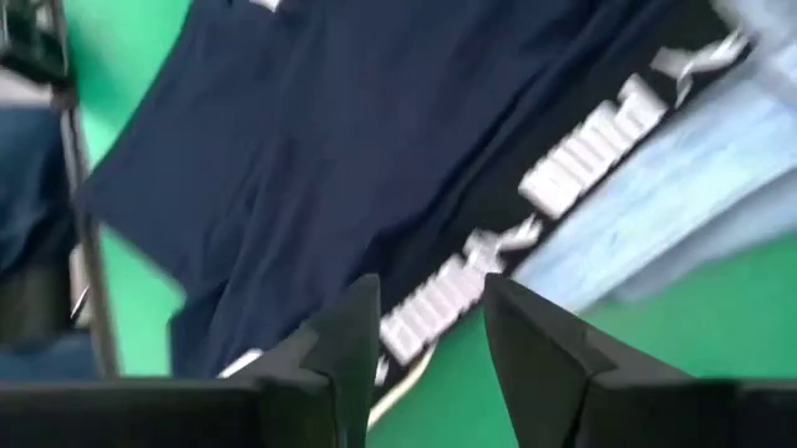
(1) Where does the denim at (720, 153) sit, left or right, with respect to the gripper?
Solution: Easy: right.
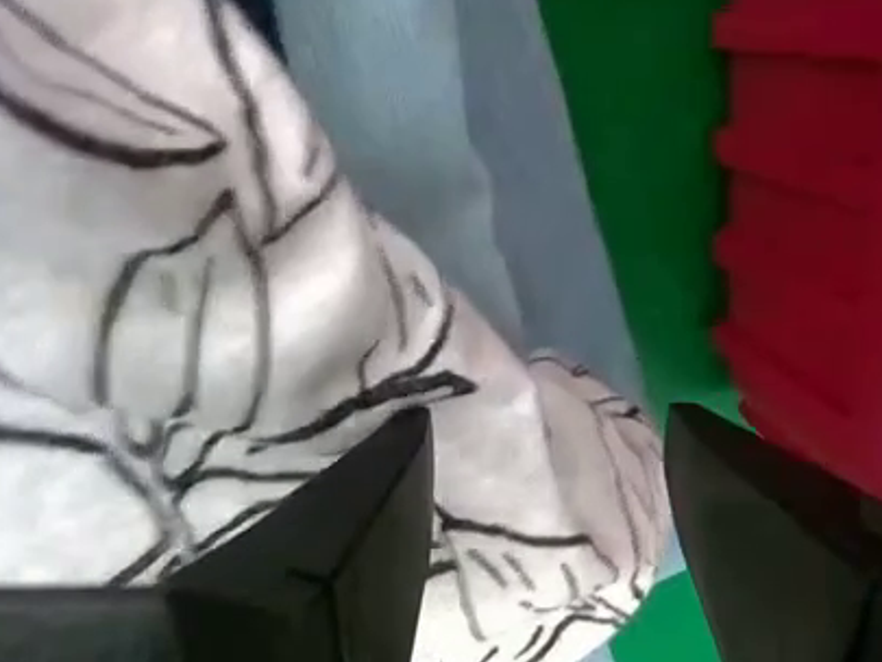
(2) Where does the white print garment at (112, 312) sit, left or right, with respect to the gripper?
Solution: Easy: left.
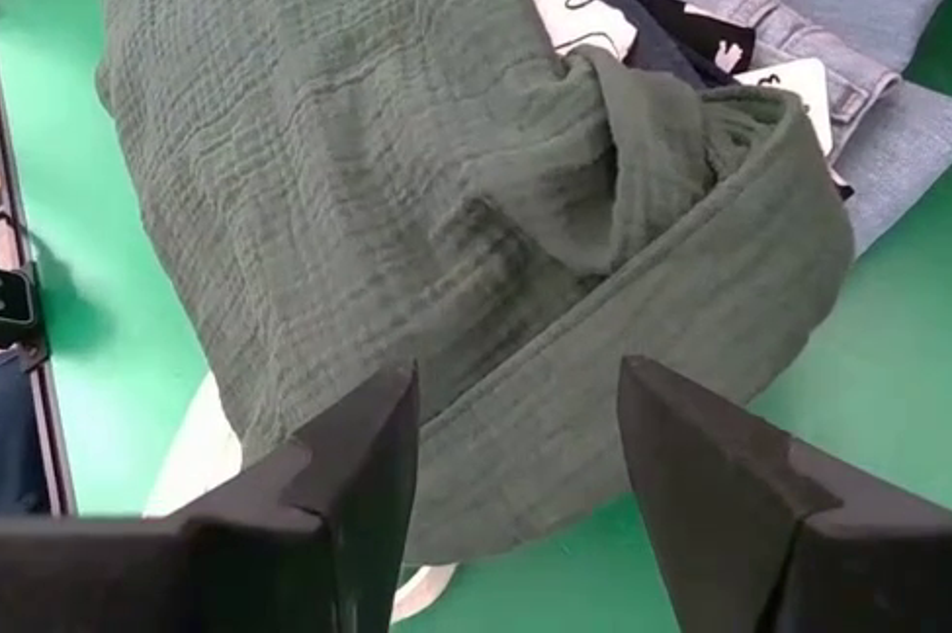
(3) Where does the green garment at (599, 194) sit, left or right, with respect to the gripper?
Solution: Easy: right.
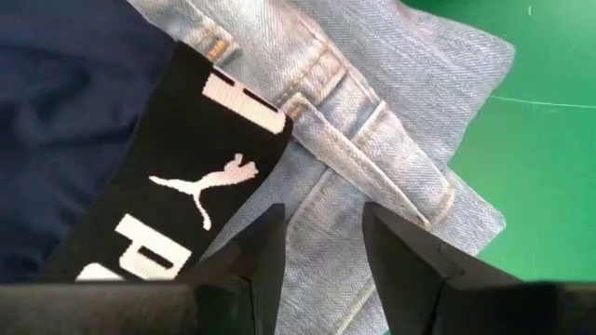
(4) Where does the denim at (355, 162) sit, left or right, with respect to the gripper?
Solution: Easy: right.
